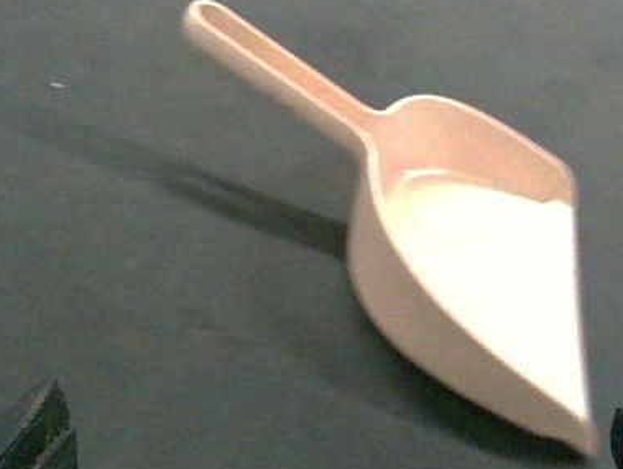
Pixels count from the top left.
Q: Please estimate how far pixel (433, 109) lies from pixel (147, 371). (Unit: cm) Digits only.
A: 26.2
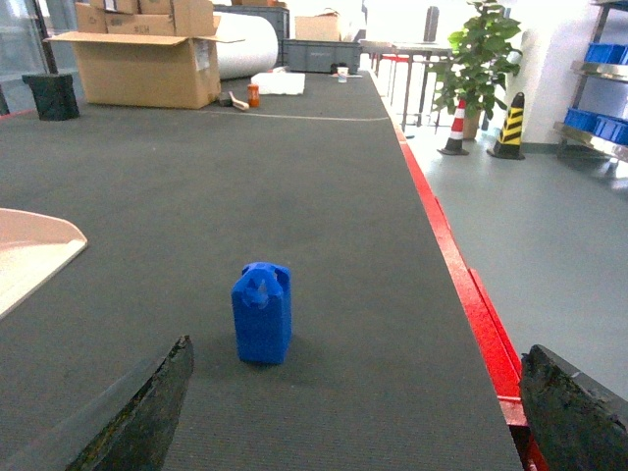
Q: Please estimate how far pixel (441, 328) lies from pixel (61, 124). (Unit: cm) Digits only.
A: 133.2
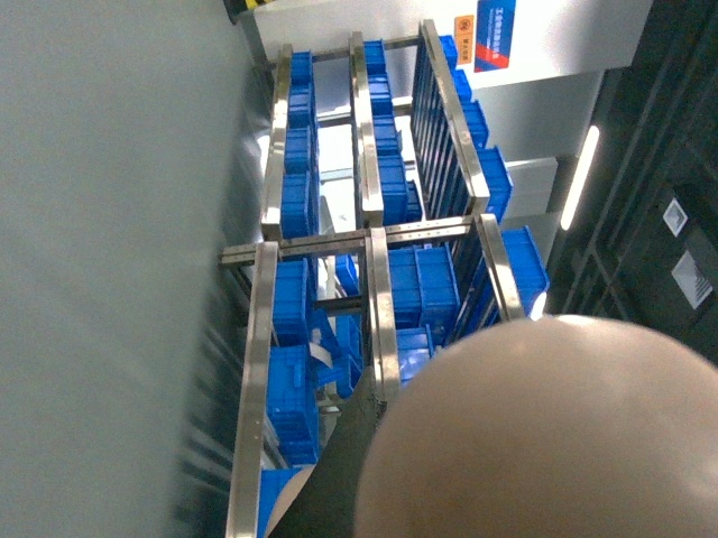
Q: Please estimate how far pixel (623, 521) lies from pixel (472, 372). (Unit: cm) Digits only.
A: 2.9
